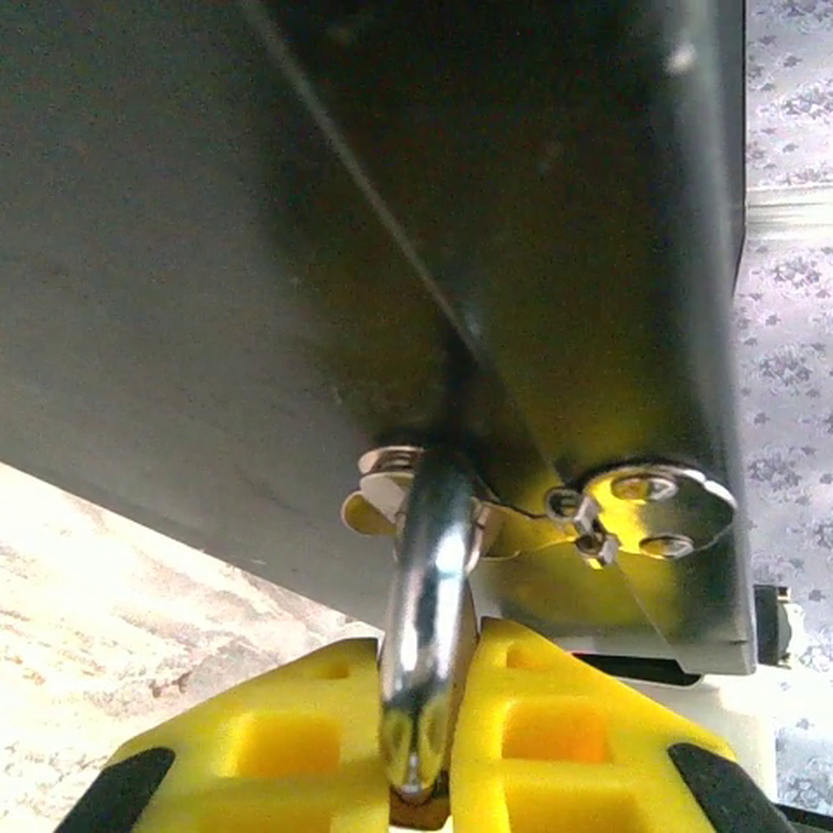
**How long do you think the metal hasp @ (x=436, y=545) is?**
It's 0.031 meters long.

